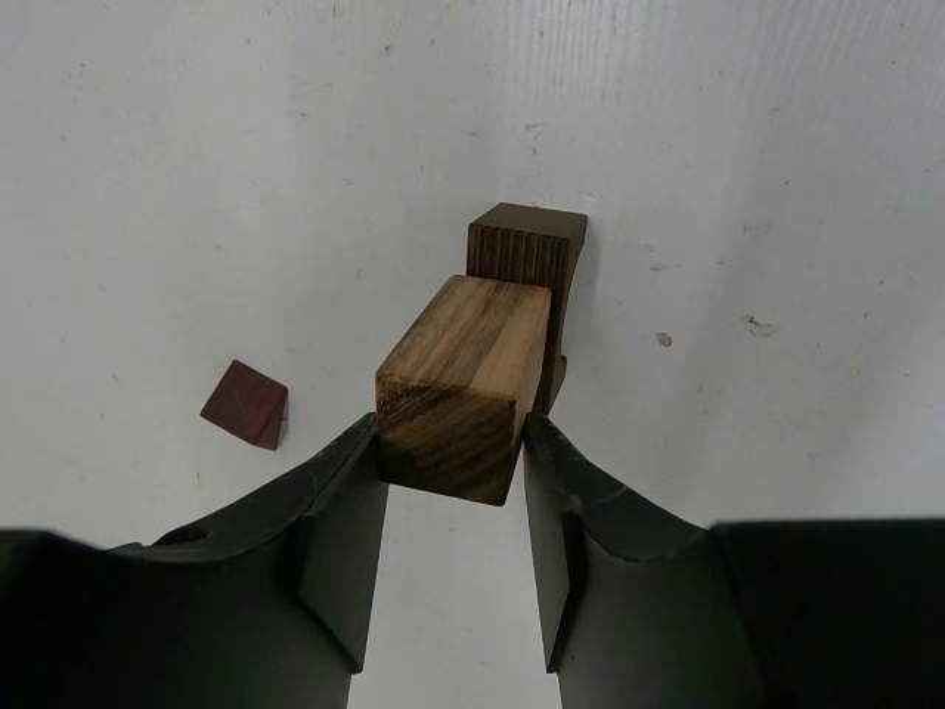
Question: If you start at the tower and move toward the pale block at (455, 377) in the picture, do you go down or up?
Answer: Down

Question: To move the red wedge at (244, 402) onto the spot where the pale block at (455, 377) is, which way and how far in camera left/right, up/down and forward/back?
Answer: 9.9 centimetres right, then 1.5 centimetres up, then 13.7 centimetres back

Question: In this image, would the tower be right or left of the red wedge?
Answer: Right

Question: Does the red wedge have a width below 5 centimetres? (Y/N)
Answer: Y

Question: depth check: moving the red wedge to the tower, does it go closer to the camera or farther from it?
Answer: Closer

